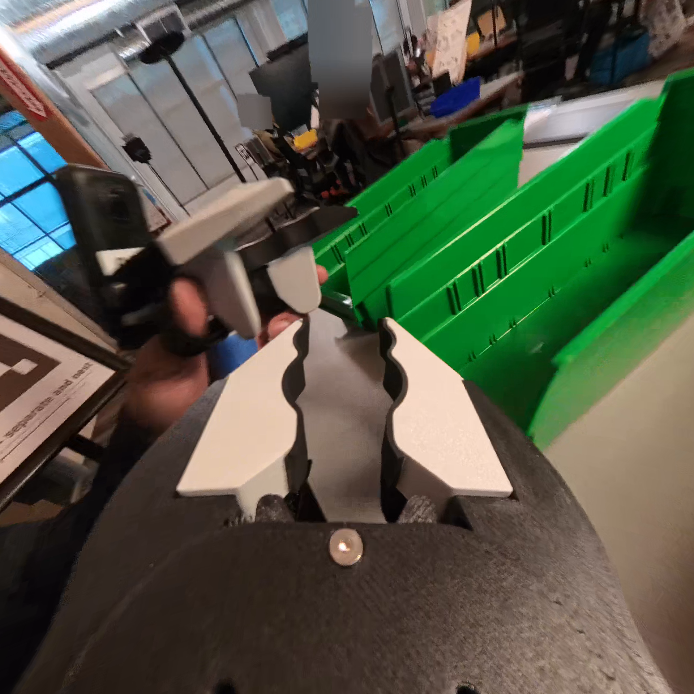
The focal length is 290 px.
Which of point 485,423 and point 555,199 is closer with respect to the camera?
point 485,423

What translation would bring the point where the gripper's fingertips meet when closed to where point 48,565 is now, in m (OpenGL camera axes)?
(-0.237, -0.190, -0.080)

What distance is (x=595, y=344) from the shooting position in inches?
4.30

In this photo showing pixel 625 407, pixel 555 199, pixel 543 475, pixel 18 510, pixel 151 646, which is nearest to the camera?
pixel 151 646

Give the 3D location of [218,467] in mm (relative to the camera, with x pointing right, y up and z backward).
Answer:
(-30, -28, -67)

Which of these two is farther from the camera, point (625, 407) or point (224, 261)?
point (625, 407)

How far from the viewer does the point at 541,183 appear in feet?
0.66

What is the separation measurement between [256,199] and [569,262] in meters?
0.26

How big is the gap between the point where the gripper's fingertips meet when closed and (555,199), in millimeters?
188

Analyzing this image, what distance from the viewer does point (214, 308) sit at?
15.3 centimetres

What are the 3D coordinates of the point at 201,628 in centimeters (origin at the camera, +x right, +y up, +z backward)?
(-2.1, -4.0, -4.1)

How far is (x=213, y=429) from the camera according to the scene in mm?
76

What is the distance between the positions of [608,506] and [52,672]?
20.6 centimetres

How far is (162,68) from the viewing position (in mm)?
4835

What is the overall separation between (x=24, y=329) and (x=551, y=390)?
0.67 meters

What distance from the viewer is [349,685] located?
3.7 cm

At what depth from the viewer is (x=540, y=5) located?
2.61 meters

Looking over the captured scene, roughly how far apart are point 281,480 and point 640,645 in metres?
0.07

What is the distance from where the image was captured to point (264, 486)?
6.6cm

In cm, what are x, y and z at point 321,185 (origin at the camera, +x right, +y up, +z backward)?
(-28.6, 184.0, -331.2)

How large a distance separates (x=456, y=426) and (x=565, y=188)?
0.23 metres

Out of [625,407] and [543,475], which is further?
[625,407]

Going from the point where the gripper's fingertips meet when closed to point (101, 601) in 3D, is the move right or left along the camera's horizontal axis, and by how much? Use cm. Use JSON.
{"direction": "left", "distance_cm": 3.8}

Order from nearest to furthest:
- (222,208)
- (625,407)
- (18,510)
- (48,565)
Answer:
(222,208) < (625,407) < (48,565) < (18,510)

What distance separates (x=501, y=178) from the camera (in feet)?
1.11

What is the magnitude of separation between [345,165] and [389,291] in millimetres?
2702

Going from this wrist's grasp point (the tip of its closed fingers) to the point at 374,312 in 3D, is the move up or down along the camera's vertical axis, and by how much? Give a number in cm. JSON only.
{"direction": "up", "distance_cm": 2.1}
